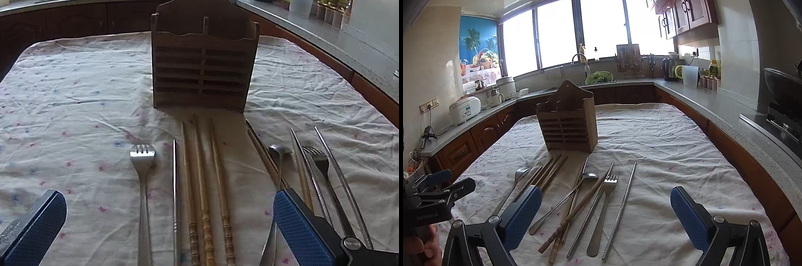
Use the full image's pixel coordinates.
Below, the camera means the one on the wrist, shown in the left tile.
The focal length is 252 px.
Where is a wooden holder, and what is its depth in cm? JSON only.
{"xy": [205, 55], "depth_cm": 33.3}
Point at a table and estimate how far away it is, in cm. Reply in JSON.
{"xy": [50, 111], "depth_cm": 35.9}
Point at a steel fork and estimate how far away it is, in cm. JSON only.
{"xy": [144, 210], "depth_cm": 22.8}
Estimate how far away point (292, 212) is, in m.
0.09
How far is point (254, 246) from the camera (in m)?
0.19
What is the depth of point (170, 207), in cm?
23.1
